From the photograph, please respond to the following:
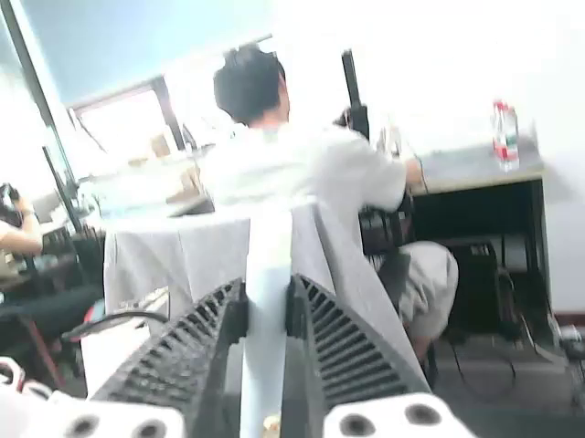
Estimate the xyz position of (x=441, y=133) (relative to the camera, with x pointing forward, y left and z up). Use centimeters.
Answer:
(170.4, -63.4, 34.1)

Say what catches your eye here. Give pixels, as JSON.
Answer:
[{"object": "white stick", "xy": [268, 246]}]

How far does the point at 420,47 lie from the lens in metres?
1.639

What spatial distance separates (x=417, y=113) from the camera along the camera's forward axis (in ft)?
5.655

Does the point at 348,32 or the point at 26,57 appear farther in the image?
the point at 26,57

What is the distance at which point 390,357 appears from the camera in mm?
93

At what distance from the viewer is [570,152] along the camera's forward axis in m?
1.427

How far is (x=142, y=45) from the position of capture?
2.237 m

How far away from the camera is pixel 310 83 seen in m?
1.889

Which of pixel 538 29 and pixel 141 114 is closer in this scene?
pixel 538 29

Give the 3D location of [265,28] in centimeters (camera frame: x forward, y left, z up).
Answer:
(189.8, 9.7, 86.0)

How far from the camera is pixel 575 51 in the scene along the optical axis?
53.92 inches

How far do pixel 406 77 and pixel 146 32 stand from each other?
1.383 m

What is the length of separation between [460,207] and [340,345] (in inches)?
63.59

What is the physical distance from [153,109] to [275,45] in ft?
2.844

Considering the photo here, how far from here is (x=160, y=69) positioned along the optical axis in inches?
88.27

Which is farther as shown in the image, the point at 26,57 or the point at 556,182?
the point at 26,57

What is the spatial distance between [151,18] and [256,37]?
0.630 meters
